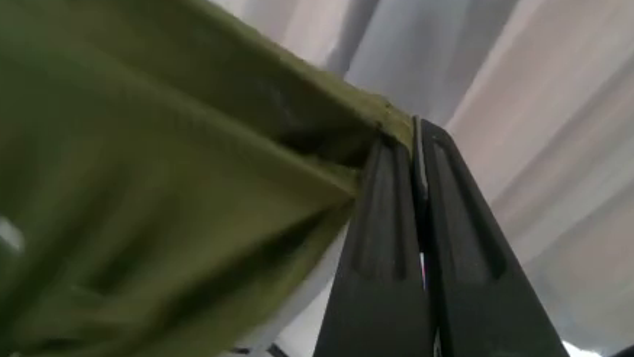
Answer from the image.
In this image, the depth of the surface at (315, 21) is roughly 1192 mm.
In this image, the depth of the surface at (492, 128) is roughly 1048 mm.
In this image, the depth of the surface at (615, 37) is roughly 818 mm.
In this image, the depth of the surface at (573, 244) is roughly 1083 mm.
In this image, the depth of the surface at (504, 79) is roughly 979 mm.
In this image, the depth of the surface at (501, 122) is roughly 1029 mm.
